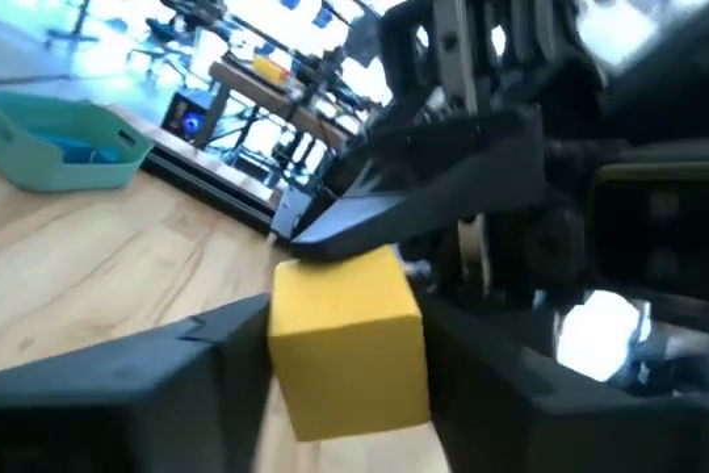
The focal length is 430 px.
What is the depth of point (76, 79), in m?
3.04
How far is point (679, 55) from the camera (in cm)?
16.3
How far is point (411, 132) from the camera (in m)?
0.15
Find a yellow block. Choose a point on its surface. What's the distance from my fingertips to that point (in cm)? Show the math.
Where the fingertips would meet: pixel (344, 315), depth ~ 11.0 cm
Yellow block: pixel (345, 323), depth ~ 8.5 cm
Forward = object depth - fingertip depth = 8.5 - 11.0 = -2.5 cm
Right of the fingertips ~ -0.2 cm
Down from the fingertips ~ -0.3 cm
Distance = sqrt(forward**2 + right**2 + down**2) = sqrt((-2.5)**2 + (-0.2)**2 + (-0.3)**2) = 2.5 cm
